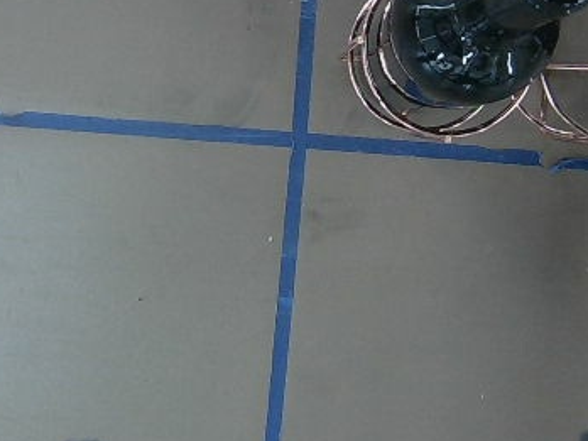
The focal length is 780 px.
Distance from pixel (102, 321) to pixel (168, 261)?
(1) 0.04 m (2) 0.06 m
2
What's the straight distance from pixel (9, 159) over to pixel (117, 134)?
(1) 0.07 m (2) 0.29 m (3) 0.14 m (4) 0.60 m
1
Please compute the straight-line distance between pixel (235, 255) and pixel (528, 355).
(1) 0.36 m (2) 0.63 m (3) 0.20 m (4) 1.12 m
3
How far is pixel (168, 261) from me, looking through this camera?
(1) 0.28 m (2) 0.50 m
2
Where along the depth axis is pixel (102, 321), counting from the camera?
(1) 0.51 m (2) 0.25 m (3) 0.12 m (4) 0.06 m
1
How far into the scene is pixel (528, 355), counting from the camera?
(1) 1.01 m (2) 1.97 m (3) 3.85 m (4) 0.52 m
4
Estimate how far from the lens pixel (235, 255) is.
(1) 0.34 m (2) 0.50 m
2
